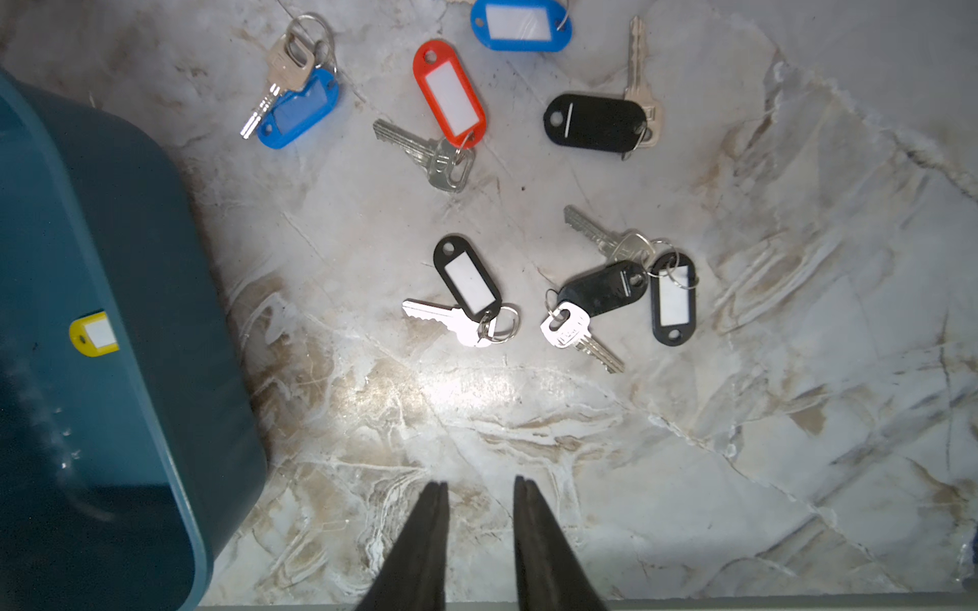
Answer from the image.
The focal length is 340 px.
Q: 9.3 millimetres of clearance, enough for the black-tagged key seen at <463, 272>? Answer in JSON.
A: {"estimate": false}
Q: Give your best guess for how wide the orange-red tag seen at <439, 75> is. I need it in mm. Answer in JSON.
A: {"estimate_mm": 21}
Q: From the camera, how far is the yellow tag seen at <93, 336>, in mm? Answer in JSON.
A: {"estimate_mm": 201}
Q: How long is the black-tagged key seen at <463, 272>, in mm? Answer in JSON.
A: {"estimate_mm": 48}
